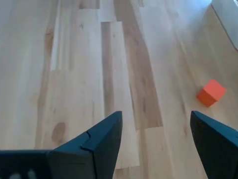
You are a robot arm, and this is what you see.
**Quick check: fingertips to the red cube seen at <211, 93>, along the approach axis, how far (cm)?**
13.9

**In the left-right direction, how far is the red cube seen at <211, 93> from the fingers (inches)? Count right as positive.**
+3.8

